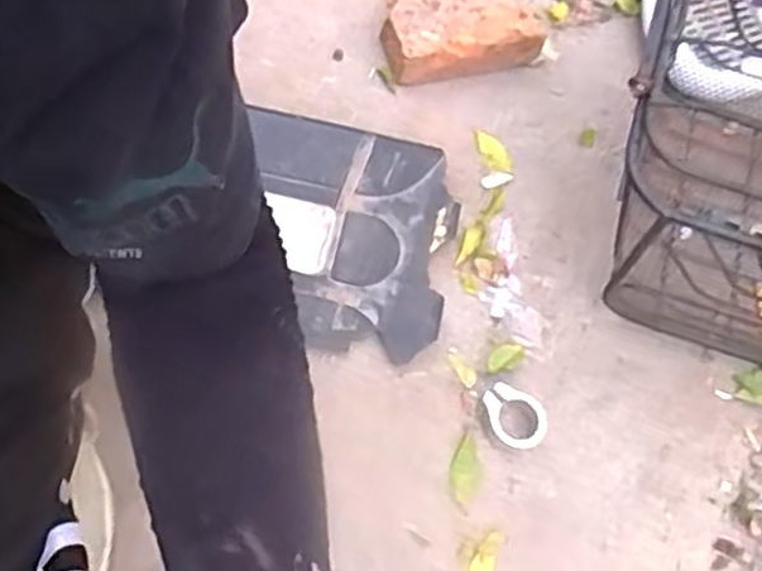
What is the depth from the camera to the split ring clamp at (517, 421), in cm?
67.0
